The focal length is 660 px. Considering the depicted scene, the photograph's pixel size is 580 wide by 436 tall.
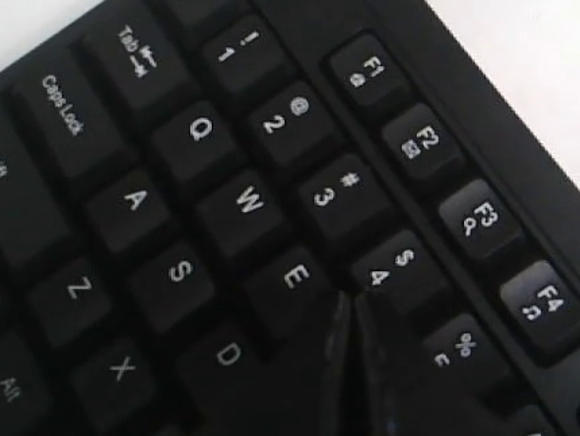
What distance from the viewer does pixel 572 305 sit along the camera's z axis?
120mm

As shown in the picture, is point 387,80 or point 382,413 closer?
point 382,413

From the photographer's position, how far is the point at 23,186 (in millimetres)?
148

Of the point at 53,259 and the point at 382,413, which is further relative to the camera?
the point at 53,259

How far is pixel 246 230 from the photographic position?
136mm

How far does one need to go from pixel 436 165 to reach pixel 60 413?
0.292 feet

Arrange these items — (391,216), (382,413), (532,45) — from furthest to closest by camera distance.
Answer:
(532,45) → (391,216) → (382,413)

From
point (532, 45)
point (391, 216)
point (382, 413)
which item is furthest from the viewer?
point (532, 45)

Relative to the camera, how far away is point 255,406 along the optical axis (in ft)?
0.26

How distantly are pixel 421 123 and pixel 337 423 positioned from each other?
74 millimetres

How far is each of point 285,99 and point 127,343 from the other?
59 mm

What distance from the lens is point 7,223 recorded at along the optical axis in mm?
147

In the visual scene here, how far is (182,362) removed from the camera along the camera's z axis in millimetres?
133

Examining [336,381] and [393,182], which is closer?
[336,381]

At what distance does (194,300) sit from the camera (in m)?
0.14

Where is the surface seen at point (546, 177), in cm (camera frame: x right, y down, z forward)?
(5.1, -0.8, 12.8)

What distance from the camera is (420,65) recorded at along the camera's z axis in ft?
0.45

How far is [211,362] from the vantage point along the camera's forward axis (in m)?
0.13

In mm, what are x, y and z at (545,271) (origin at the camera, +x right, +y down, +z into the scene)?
(48, 10, 122)

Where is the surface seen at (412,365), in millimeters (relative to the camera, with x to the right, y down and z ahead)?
(16, 19, 88)

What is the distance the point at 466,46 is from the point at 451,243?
5.3cm

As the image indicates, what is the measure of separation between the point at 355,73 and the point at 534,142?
39 millimetres

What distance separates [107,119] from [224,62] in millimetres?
28
